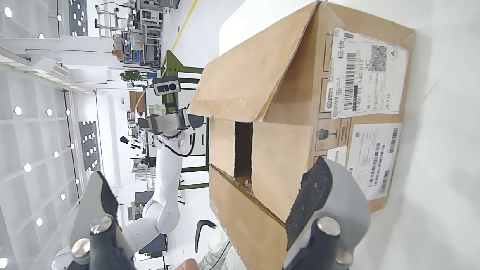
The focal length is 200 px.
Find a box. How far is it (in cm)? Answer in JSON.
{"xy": [317, 84], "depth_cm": 17.6}
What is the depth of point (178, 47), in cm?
372.2
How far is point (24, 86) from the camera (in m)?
4.714
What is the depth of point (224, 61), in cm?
32.4
